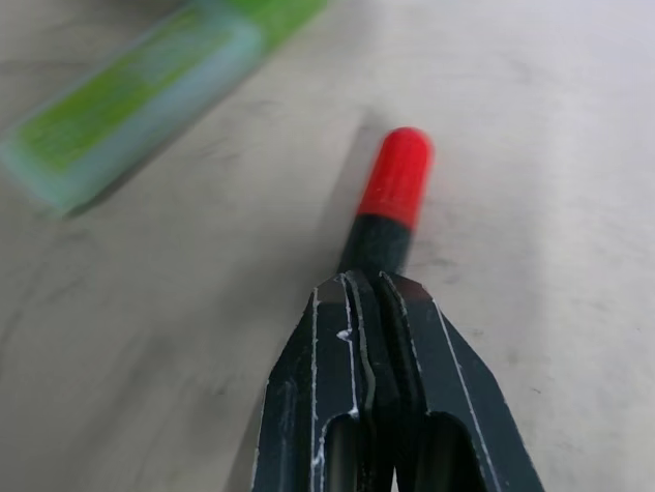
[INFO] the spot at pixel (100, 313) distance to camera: 93 millimeters
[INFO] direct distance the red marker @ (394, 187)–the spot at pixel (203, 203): 51 millimeters
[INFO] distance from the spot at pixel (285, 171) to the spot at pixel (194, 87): 35 millimeters
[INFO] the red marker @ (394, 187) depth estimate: 105 millimeters
